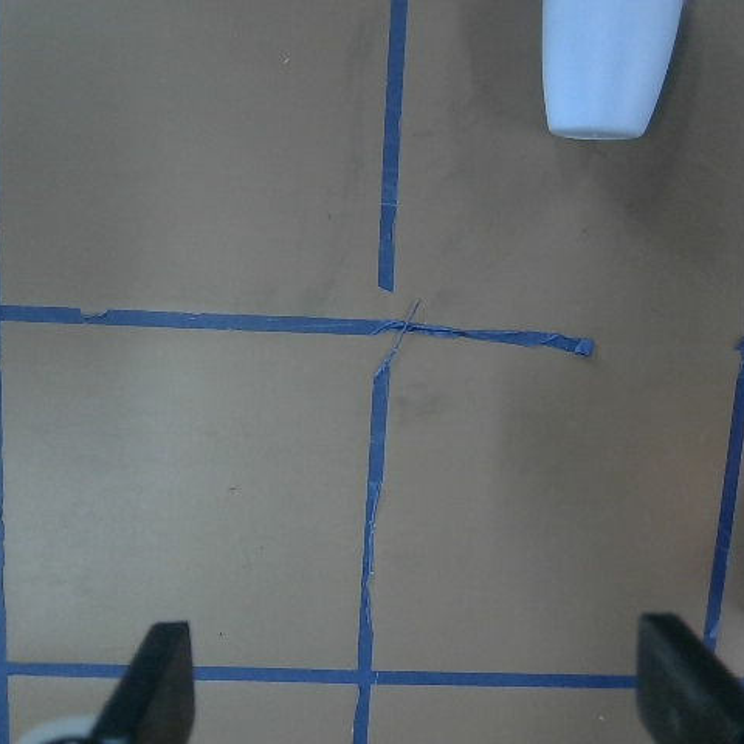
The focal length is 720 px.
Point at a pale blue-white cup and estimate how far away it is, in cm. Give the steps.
Location: (606, 47)
Opposite edges: (543, 69), (667, 69)
Size in pixels = 667 - 543 = 124 px
Real size ~ 6.5 cm
Depth = focal length * real size / size in pixels = 720 * 6.5 / 124 = 37.7 cm
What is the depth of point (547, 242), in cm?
45.3
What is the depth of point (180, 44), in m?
0.430
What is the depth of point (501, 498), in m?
0.473
